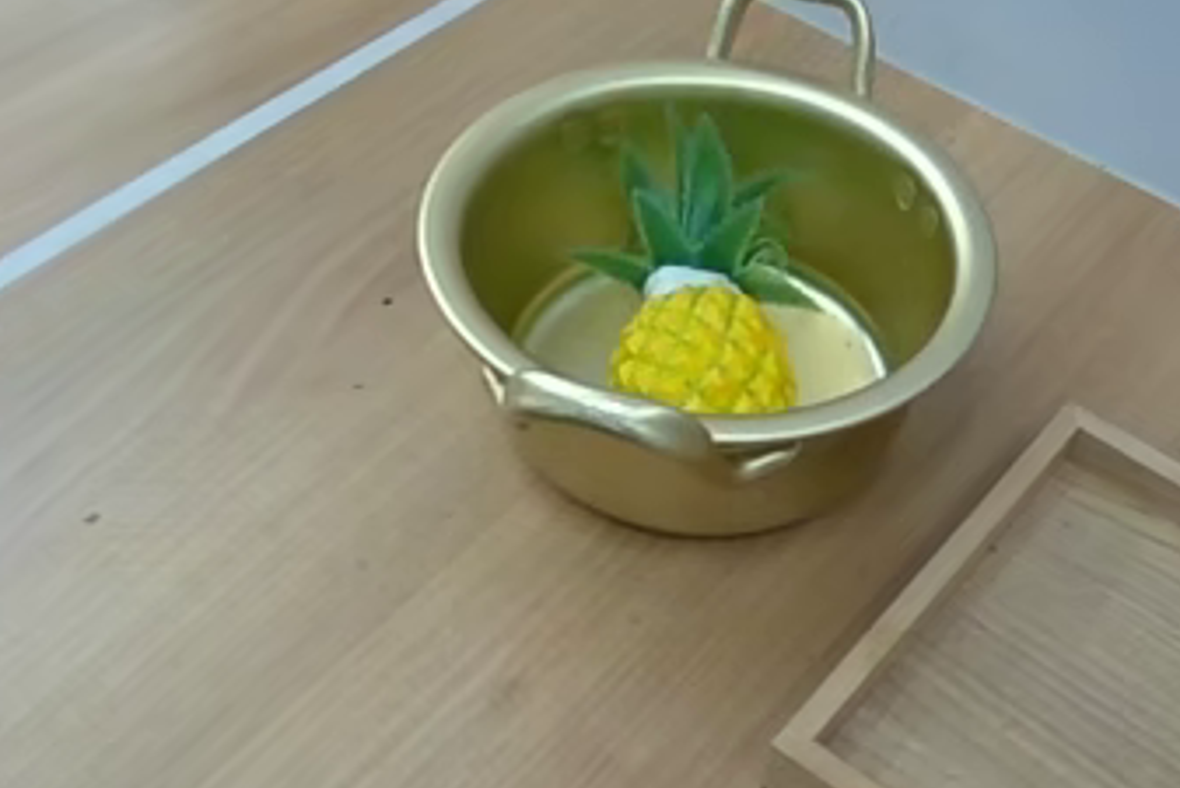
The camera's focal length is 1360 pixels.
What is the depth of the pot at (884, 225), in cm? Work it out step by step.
Actual size ≈ 15.8 cm
Edges: (604, 70), (846, 496)
Apparent size = √((846 − 604)² + (496 − 70)²) = 490 px
Depth = focal length × actual size ÷ apparent size = 1360 × 15.8 ÷ 490 = 43.9 cm
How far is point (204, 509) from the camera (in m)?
0.401
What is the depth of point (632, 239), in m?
0.462
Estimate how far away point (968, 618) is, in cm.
39.5
